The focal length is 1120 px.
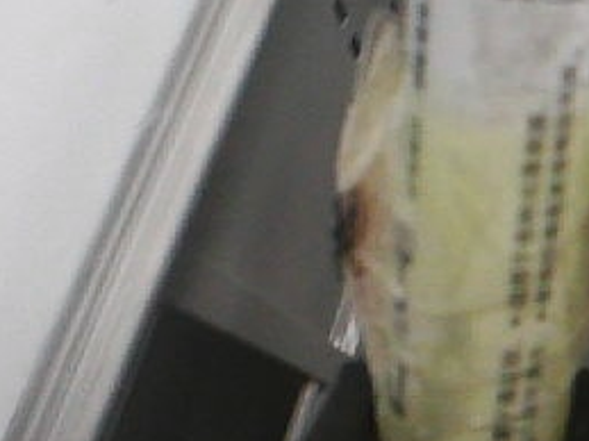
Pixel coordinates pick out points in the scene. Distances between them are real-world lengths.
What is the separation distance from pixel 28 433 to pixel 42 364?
0.014m

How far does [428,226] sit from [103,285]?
17.6cm

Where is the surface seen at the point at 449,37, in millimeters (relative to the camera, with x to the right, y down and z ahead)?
(10, -12, 71)

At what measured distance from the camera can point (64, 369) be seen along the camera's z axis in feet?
0.806

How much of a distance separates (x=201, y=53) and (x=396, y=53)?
0.181 meters

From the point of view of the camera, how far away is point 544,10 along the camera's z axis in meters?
0.069

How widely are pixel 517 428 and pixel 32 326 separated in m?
0.170

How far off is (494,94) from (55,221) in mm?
180

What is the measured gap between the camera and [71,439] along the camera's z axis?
24.6 centimetres

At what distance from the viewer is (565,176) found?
0.076 meters

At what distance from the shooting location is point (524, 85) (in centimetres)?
7.2

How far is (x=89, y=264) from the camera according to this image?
24.6 centimetres

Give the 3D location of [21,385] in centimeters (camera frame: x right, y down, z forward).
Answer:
(-5.4, 3.3, 24.2)

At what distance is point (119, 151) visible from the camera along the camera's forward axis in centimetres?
24.6

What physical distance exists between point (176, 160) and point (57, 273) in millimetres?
34

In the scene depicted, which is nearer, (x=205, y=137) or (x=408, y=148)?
(x=408, y=148)

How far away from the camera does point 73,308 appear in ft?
0.805

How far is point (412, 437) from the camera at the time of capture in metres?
0.090

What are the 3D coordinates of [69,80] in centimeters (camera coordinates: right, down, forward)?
(-4.5, -2.9, 23.9)

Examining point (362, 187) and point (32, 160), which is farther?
point (32, 160)
